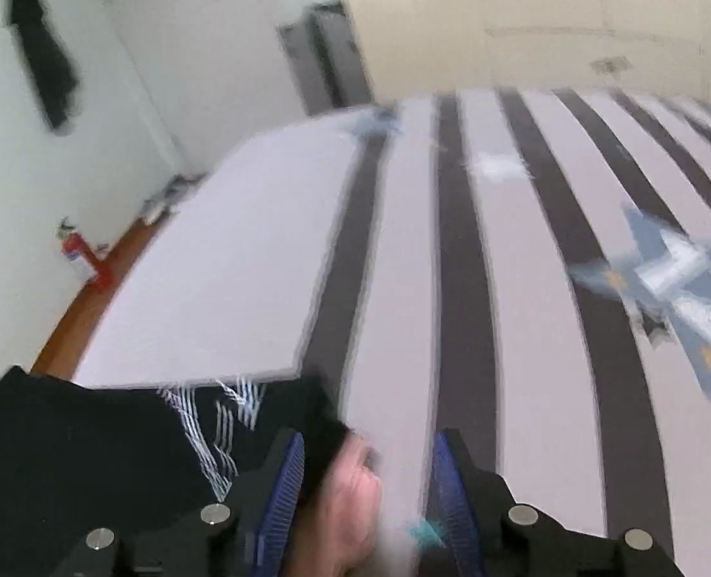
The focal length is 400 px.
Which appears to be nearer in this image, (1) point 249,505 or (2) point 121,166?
(1) point 249,505

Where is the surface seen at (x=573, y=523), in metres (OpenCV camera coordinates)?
(0.113, 0.119, 0.155)

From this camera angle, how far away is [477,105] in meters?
0.605

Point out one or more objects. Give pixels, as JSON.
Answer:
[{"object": "black garment", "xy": [96, 469]}, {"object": "pink garment", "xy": [353, 507]}]

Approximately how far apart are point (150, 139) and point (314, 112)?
85.9 centimetres

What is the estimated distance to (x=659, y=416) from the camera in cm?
18.1

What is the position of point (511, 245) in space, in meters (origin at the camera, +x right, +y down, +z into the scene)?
(0.134, -0.039, 0.324)

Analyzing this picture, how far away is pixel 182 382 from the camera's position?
30.5 centimetres

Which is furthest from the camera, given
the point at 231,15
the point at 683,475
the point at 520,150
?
the point at 231,15

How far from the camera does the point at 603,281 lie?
0.269 m

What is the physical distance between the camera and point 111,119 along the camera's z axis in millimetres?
1506

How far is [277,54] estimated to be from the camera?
5.276 ft

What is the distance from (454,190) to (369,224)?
0.329 ft

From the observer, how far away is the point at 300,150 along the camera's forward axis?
24.47 inches

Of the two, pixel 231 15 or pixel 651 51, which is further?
pixel 231 15

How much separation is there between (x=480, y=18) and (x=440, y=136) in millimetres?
739

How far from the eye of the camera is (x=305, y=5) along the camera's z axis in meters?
1.409

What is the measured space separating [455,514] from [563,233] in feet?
0.998
